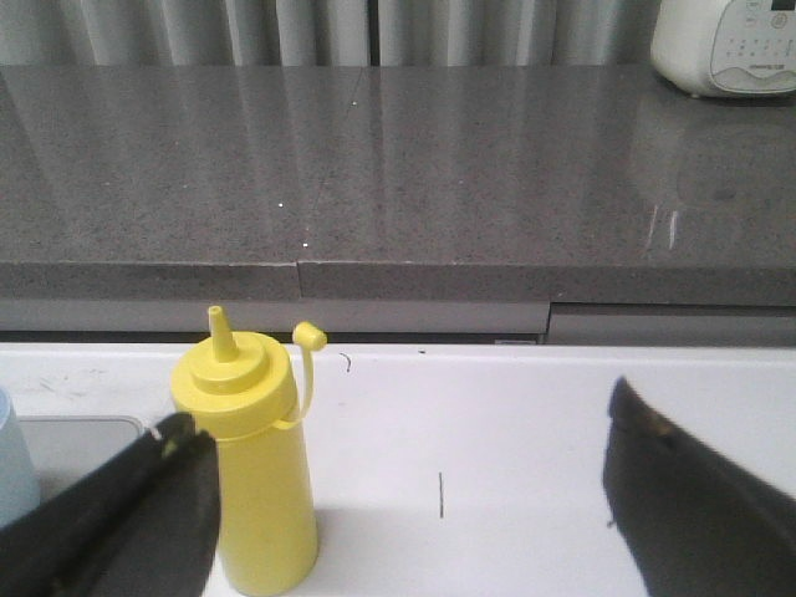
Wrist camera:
Prompt: If one arm comes in from the left edge of the photo and another from the right, which arm is nearer to the yellow bottle located at (233, 382), right or left?
Response: left

Prompt: If the column index for the cup located at (20, 494) were accidentally copied from the yellow bottle located at (233, 382), would it be too small or too large, with columns numbered left to right?
Response: too large

Prompt: If your eyes travel down the frame, which of the yellow bottle located at (233, 382) or the cup located at (20, 494) is the final one they meet?
Response: the cup

